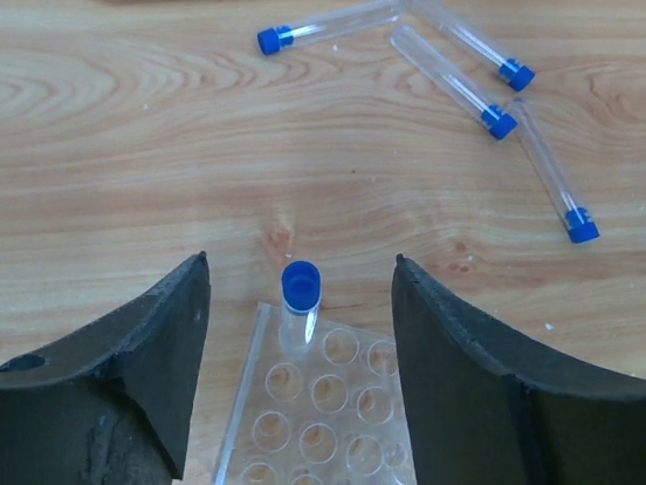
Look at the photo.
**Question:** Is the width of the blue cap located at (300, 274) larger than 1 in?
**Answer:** No.

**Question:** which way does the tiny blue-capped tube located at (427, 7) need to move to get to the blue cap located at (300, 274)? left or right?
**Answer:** Left.

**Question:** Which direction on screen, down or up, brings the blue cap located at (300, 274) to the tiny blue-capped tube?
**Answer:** Up.

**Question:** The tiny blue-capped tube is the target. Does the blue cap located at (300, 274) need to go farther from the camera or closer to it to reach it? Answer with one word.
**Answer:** Farther.

